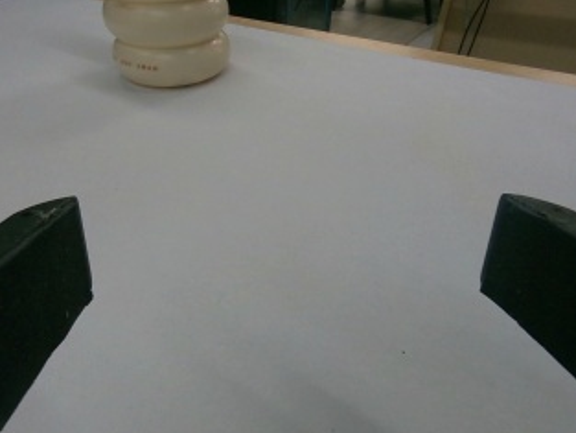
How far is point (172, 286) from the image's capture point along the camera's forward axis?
0.17 meters

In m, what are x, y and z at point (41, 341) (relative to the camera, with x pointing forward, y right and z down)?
(0.068, -0.044, 0.022)

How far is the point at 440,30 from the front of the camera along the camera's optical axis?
1.42 m

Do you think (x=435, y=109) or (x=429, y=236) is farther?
(x=435, y=109)

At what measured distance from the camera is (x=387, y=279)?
177 mm

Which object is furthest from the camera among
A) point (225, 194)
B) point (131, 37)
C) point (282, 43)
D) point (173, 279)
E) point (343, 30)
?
point (343, 30)

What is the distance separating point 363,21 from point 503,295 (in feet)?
11.18

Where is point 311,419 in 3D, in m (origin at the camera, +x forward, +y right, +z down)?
(0.130, 0.008, 0.066)

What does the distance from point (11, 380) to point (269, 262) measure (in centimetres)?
12.8

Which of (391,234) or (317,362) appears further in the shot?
(391,234)

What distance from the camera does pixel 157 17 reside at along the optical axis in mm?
290

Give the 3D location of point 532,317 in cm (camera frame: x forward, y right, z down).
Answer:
(8.5, 4.9, 2.1)

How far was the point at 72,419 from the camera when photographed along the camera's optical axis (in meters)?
0.12

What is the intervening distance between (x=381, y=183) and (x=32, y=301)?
0.648 feet

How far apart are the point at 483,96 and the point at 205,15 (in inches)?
8.97

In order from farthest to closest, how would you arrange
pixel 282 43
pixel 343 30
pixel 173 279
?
pixel 343 30 > pixel 282 43 > pixel 173 279

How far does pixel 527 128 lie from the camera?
0.949 feet

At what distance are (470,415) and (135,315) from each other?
0.410ft

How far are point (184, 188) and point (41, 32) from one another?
1.234 ft

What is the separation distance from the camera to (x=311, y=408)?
0.13 metres

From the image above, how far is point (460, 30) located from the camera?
1.39 metres

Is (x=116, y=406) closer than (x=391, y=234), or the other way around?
(x=116, y=406)

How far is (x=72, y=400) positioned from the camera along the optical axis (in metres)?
0.13
